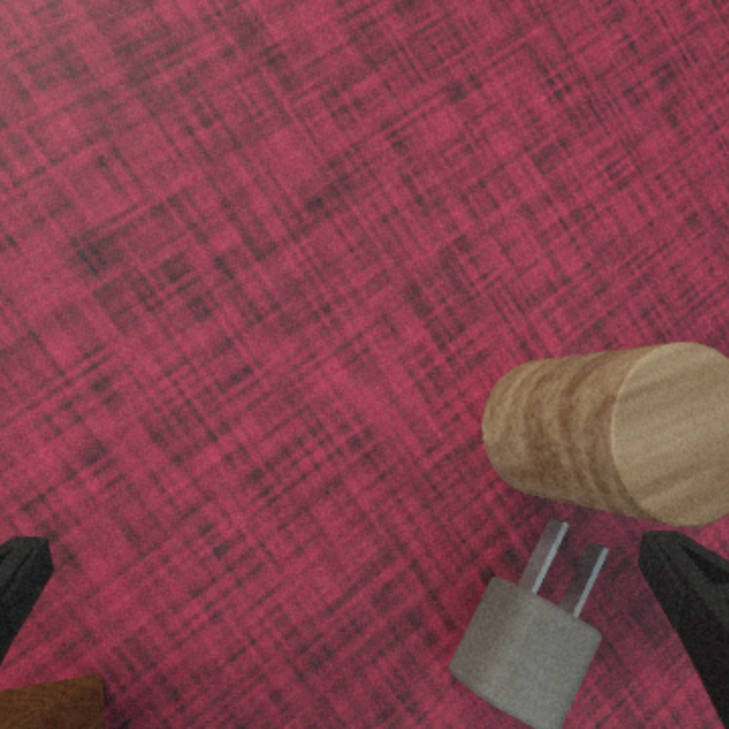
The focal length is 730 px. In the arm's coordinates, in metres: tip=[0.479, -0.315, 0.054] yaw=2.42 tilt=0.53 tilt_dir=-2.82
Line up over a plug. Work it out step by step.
Plug: at (531, 638)
Spot straight below the gripper: (280, 507)
Gap right in the picture ≈ 0.051 m
Gap up in the picture ≈ -0.028 m
Picture right, in the arm's axes = (cos(yaw), sin(yaw)) = (cos(2.42), sin(2.42)) = (-0.751, 0.661)
Picture up, in the arm's axes = (-sin(yaw), cos(yaw)) = (-0.661, -0.751)
Move = gap right · picture right + gap up · picture up = 0.051 · (-0.751, 0.661) + (-0.028) · (-0.661, -0.751) = (-0.020, 0.055) m
Goal = tip + move = (0.479, -0.315) + (-0.020, 0.055) = (0.459, -0.260) m
Length of the move = √((-0.020)² + 0.055²) = 0.059 m
Lined up already (within 0.02 m)? 0.059 ≥ 0.02, so no
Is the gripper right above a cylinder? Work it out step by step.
Cylinder: at (628, 432)
Spot straight below the gripper: (280, 507)
Gap right in the picture ≈ 0.055 m
Gap up in the picture ≈ 0.018 m
Picture right, in the arm's axes = (cos(yaw), sin(yaw)) = (cos(2.42), sin(2.42)) = (-0.751, 0.661)
Picture up, in the arm's axes = (-sin(yaw), cos(yaw)) = (-0.661, -0.751)
Move = gap right · picture right + gap up · picture up = 0.055 · (-0.751, 0.661) + 0.018 · (-0.661, -0.751) = (-0.053, 0.023) m
Goal = tip + move = (0.479, -0.315) + (-0.053, 0.023) = (0.426, -0.292) m
Length of the move = √((-0.053)² + 0.023²) = 0.058 m
Lined up (within 0.02 m)? 0.058 ≥ 0.02, so no
